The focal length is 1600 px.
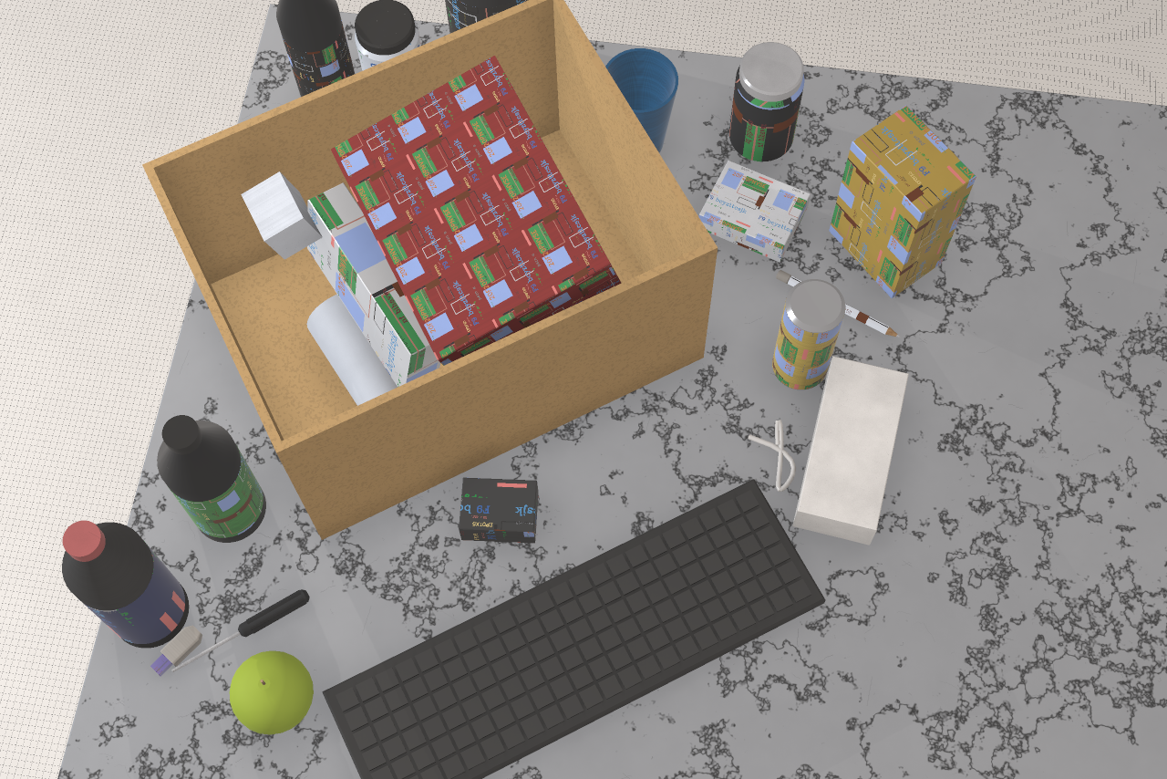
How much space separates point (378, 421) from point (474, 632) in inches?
9.03

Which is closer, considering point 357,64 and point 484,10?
point 484,10

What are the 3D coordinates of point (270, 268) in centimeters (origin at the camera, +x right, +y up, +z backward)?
(-31.0, 11.9, -158.4)

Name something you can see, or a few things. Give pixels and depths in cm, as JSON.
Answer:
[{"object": "bottle", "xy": [211, 479], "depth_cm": 134.9}, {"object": "keyboard", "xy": [576, 645], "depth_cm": 141.6}]

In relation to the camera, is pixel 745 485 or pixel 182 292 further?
pixel 182 292

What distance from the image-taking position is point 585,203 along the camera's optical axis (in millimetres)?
1608

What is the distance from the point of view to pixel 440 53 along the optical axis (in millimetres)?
1436

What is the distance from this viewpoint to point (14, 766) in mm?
1998

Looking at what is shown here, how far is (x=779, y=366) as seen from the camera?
150.2 cm

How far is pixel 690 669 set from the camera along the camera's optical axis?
141.0cm

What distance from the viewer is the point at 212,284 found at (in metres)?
1.578

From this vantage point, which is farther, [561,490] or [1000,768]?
[561,490]

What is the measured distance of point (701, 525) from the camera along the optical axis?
145.9cm

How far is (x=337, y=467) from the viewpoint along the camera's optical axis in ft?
4.436

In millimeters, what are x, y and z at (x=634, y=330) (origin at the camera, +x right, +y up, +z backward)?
(44, 52, -1405)

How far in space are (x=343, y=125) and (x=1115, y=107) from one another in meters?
0.791

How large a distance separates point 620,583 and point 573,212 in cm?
34.0

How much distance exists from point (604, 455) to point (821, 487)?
0.675 feet
